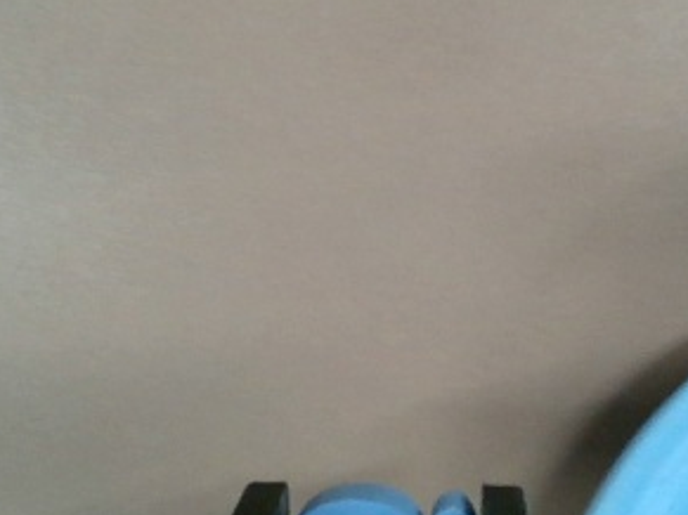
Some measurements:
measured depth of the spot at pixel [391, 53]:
0.220 meters
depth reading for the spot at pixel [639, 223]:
0.218 meters
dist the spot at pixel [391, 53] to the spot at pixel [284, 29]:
0.026 meters
